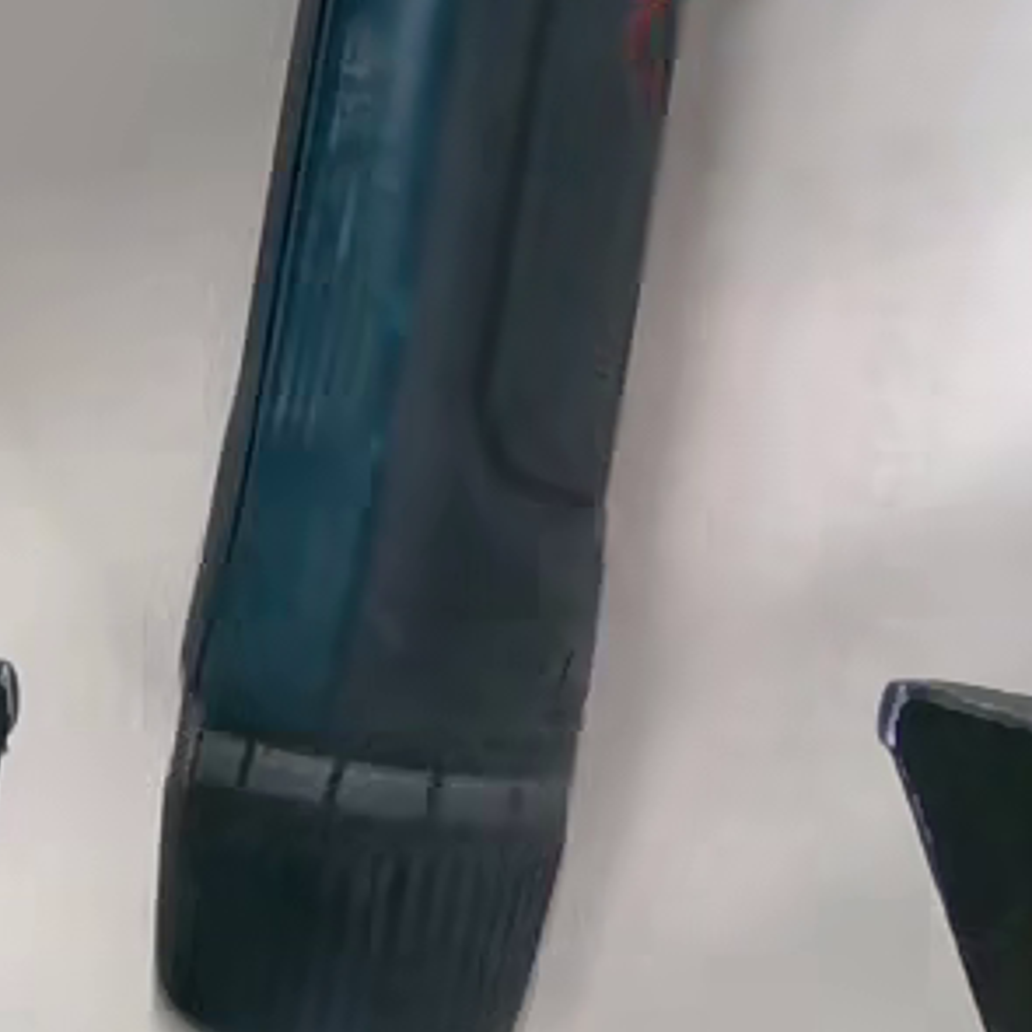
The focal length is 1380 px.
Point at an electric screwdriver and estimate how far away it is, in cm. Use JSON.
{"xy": [390, 641], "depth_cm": 10.2}
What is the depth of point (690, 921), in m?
0.130
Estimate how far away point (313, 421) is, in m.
0.103
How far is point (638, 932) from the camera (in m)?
0.130
